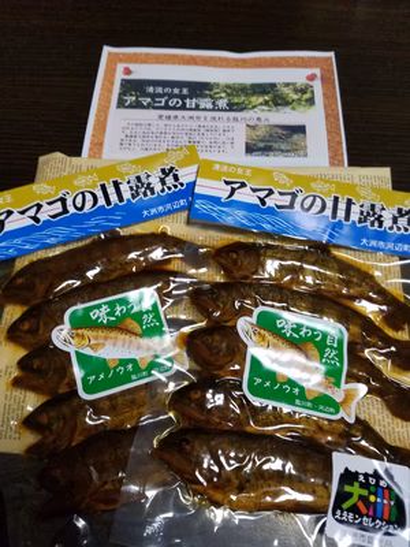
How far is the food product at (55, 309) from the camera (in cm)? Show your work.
Opposite edges: (6, 333), (177, 275)
Physical size ≈ 11.9 cm
Size in pixels = √((177 − 6)² + (333 − 275)²) = 181 px
Focal length ≈ 410 px
Distance from the camera = focal length × physical size / size in pixels = 410 × 11.9 / 181 = 27.0 cm
